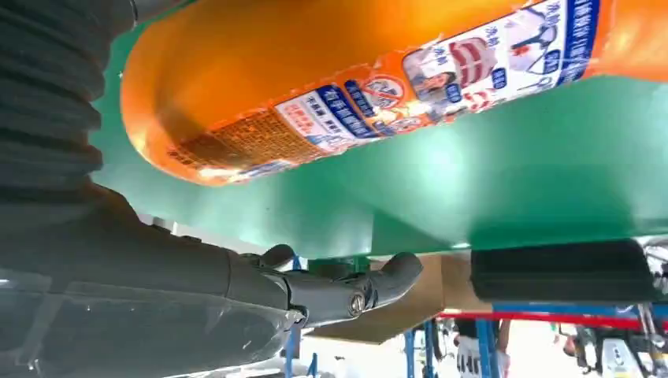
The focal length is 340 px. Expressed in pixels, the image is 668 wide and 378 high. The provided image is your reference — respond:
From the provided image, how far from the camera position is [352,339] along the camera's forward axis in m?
0.57

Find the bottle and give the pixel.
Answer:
(354,87)
